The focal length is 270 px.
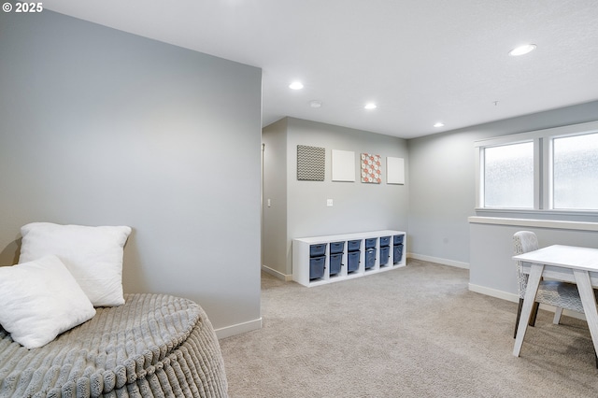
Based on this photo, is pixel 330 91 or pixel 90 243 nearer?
pixel 90 243

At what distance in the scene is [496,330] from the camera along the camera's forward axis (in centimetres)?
258

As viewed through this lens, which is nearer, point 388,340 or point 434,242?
point 388,340

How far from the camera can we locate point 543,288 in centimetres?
227

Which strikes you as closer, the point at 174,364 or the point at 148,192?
the point at 174,364

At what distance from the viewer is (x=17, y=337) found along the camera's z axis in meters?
1.23

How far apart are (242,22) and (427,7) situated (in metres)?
1.27

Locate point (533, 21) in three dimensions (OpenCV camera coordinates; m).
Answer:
(1.66, -1.25, 1.90)

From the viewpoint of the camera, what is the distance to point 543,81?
9.48 ft

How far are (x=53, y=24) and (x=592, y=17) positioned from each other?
3.70 metres

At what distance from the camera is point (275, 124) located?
4.58 meters

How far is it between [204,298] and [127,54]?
205cm

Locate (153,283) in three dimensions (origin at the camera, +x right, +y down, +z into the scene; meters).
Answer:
(-1.15, 0.67, 2.14)

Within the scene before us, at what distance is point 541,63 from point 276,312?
3.60 m

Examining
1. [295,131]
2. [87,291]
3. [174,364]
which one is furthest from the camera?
[295,131]

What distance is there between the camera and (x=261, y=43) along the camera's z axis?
221 centimetres

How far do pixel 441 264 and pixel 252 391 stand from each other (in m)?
4.53

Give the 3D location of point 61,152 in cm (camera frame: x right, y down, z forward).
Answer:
(-164, -32, 186)

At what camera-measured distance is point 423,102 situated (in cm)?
356

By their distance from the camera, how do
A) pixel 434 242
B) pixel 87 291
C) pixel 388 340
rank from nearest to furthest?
pixel 87 291, pixel 388 340, pixel 434 242

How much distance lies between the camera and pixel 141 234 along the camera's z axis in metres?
2.10

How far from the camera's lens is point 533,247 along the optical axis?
2787mm

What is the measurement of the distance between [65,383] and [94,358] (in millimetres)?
165
